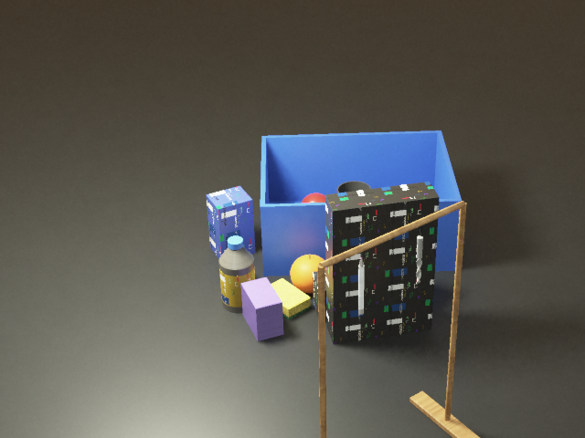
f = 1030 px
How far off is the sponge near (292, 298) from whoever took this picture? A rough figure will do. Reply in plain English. The distance from the camera to the sponge near (292, 298) is 2.0m.
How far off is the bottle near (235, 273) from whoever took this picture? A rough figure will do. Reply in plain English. The distance from the camera to the bottle near (235, 273) is 2.0m.
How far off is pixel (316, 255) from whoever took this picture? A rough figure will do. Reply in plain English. The distance from the camera to pixel (316, 255) is 2.1m.
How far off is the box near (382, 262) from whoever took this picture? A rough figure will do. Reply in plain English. The distance from the camera to the box near (382, 262) is 1.9m.
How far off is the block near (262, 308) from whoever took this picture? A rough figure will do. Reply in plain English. The distance from the camera to the block near (262, 308) is 1.9m.
